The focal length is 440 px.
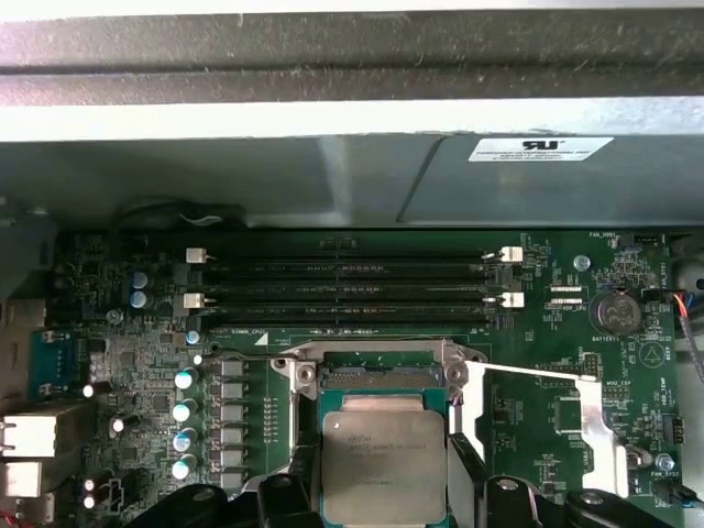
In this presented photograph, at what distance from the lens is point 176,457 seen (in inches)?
8.13

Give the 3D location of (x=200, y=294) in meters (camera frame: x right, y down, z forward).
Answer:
(-0.066, 0.011, 0.193)

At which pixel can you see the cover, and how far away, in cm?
(594,425), 15.4 cm

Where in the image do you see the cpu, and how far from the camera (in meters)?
(383,463), 0.150 meters

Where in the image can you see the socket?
(378, 380)

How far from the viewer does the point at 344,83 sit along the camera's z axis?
0.211 ft

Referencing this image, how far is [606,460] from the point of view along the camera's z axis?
15.1cm

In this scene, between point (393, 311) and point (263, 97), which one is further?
point (393, 311)

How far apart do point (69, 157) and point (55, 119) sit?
2.74 inches

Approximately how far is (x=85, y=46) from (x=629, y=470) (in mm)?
255

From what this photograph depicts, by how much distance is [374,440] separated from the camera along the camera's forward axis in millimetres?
152

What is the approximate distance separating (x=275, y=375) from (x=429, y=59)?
173mm

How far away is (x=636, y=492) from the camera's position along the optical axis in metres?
0.203

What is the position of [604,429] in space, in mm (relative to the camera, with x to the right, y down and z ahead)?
(89, 56, 152)

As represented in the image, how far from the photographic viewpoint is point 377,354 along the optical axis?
0.208 m

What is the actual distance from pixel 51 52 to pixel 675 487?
10.59 inches

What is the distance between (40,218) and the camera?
0.168 metres

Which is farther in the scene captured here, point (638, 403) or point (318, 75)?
point (638, 403)

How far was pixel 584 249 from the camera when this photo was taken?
0.695ft

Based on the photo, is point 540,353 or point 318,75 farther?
point 540,353
